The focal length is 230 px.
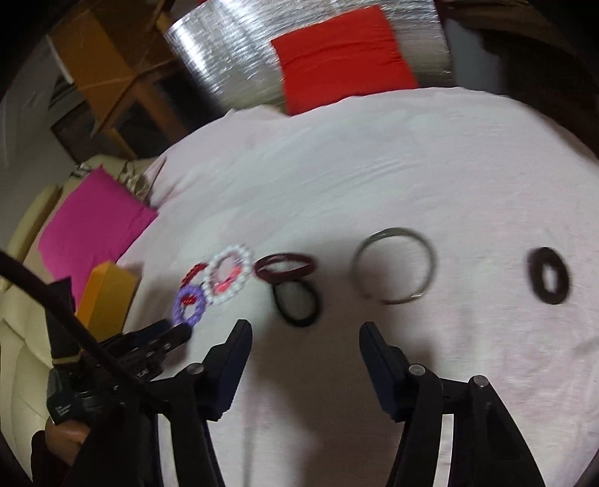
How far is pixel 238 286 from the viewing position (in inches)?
8.60

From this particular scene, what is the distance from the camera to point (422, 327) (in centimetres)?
13.1

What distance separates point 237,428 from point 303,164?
31.5cm

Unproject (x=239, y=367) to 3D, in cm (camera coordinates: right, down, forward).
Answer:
(-2.8, 4.5, 9.2)

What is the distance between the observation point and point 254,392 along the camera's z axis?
0.494 ft

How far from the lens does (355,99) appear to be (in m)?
0.39

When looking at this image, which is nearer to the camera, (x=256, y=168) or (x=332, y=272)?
(x=332, y=272)

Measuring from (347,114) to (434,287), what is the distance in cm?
37.5

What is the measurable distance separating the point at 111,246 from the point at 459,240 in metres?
0.70

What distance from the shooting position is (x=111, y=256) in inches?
17.92

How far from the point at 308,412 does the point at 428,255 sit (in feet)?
0.46

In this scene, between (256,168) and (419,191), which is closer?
(419,191)

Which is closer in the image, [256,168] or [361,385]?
[361,385]

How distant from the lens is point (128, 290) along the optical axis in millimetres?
298

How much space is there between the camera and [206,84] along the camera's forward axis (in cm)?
70.8

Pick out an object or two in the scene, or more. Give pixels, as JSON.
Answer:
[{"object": "silver bangle", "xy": [393, 266]}, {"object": "dark scrunchie", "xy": [549, 275]}, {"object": "maroon bangle", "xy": [283, 267]}, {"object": "bead bracelets", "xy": [213, 281]}, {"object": "black hair tie", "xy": [298, 304]}]

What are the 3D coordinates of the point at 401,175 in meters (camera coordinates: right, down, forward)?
(0.102, -0.092, 0.212)

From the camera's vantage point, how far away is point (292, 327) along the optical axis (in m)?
0.17
